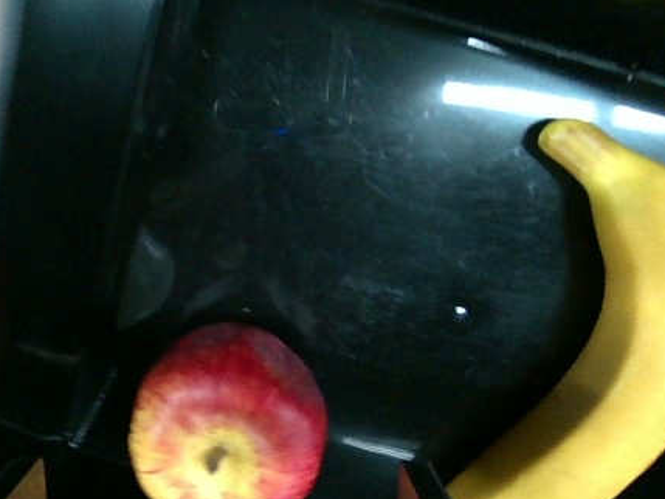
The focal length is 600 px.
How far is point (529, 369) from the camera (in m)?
0.26
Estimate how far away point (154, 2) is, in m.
0.23
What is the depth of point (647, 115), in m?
0.23
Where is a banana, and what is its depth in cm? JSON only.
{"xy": [648, 364], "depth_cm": 21.2}
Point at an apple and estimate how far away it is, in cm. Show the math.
Location: (228, 422)
Edges: (136, 405), (322, 451)
Size in pixels = √((322 − 136)² + (451 − 405)²) = 192 px
Actual size ≈ 6.5 cm
Distance from the camera = focal length × actual size ÷ size in pixels = 600 × 6.5 ÷ 192 = 20.3 cm
